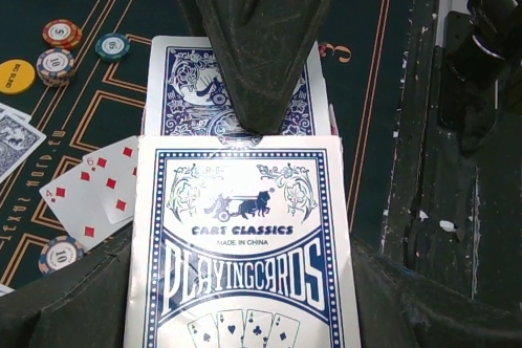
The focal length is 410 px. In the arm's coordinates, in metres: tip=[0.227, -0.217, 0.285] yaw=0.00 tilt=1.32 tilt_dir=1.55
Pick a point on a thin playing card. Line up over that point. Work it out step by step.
Thin playing card: at (4, 145)
Where the gripper would land: (241, 237)
Gap right in the picture ≈ -0.243 m
Gap up in the picture ≈ 0.183 m
Picture right, in the arm's axes = (cos(yaw), sin(yaw)) = (cos(0.00), sin(0.00)) = (1.000, 0.000)
Picture up, in the arm's axes = (-sin(yaw), cos(yaw)) = (0.000, 1.000)
Move = gap right × picture right + gap up × picture up = -0.243 × (1.000, 0.000) + 0.183 × (0.000, 1.000) = (-0.243, 0.183) m
Target = tip + move = (0.227, -0.217) + (-0.243, 0.183) = (-0.016, -0.034) m
Distance to move = √((-0.243)² + 0.183²) = 0.304 m
Already lined up (within 0.02 m)? 0.304 ≥ 0.02, so no
